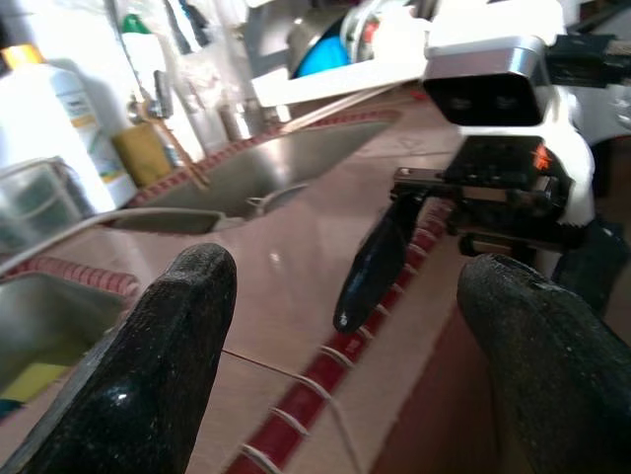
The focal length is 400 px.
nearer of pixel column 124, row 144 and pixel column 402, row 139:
Pixel column 402, row 139
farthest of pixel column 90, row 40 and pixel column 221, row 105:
Pixel column 221, row 105
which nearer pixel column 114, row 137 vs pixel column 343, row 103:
Pixel column 114, row 137
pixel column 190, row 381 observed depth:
7.3 centimeters
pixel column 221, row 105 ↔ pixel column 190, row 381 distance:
73.8 centimeters
